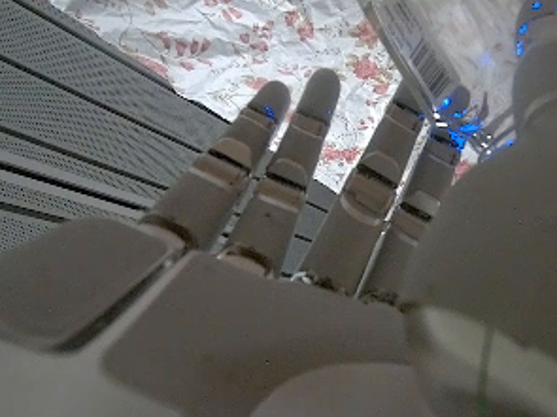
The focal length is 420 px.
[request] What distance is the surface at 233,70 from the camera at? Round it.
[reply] Around 32in.
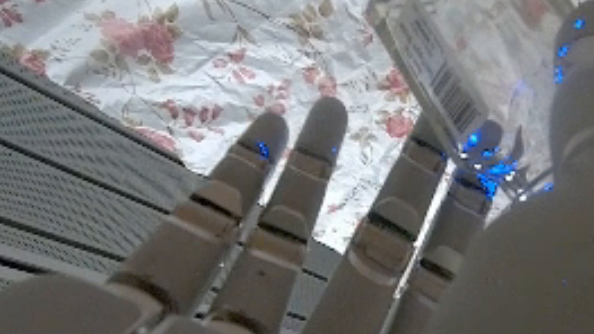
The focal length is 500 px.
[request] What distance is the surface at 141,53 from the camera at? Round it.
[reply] Around 30in.
